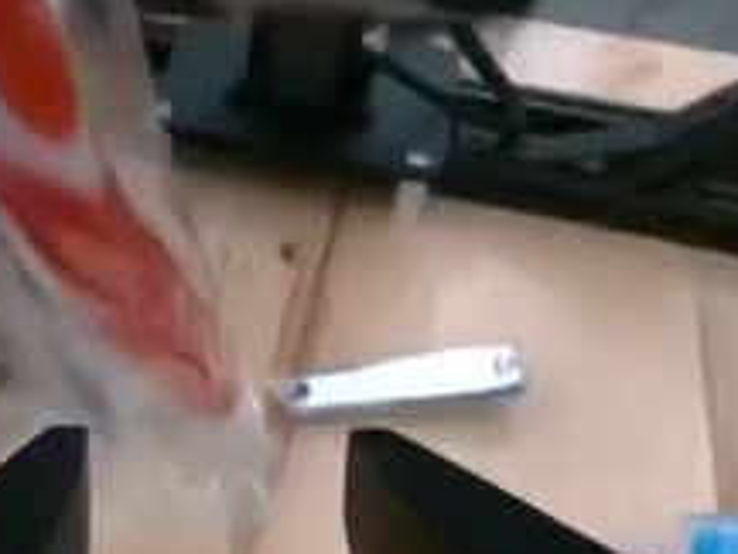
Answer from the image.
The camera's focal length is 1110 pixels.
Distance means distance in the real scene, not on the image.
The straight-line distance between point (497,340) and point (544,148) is 9.7 centimeters.
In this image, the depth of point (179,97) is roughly 46.8 centimeters.
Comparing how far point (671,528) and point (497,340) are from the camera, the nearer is point (671,528).
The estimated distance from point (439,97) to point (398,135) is 2.8 centimeters.
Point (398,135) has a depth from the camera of 46.5 centimeters.
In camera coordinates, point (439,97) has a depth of 48.0 centimeters.
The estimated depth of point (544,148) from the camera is 46.9 centimeters.
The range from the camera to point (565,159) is 46.6 centimeters.
